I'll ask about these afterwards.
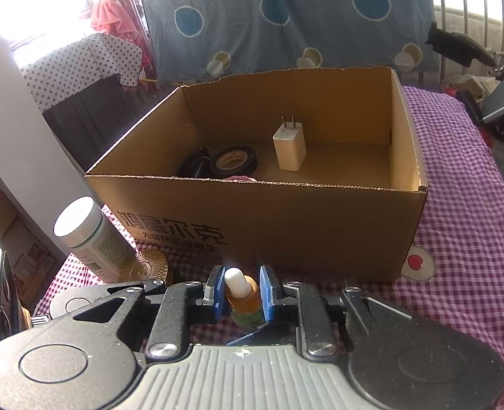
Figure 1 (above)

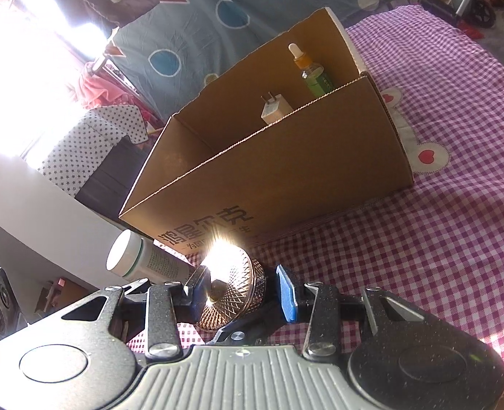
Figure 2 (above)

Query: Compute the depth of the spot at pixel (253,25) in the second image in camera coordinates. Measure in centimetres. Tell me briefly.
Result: 121.2 cm, roughly.
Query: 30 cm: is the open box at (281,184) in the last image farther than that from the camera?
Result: no
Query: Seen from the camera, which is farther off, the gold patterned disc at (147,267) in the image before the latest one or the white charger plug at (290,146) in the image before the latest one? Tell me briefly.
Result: The more distant is the white charger plug.
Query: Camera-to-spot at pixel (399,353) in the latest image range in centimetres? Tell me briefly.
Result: Its depth is about 5.1 cm.
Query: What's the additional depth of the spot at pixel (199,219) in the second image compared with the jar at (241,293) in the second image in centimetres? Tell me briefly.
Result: Roughly 15.4 cm farther from the camera.
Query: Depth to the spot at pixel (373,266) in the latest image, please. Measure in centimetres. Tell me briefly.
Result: I'd say 18.1 cm.
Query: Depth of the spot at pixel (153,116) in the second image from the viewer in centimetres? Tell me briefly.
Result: Maybe 168.2 cm.
